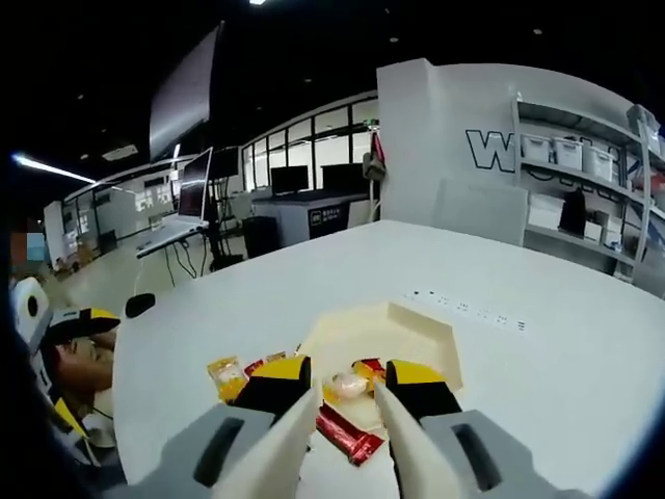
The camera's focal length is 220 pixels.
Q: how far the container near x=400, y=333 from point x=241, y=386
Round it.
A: 0.24 m.
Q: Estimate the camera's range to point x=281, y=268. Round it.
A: 0.57 m.
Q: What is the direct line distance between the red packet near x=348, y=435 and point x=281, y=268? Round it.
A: 0.47 m.
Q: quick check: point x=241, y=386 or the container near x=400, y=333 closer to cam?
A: Point x=241, y=386.
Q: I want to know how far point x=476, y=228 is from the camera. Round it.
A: 0.85 m.
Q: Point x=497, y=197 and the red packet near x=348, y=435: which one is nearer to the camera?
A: The red packet near x=348, y=435.
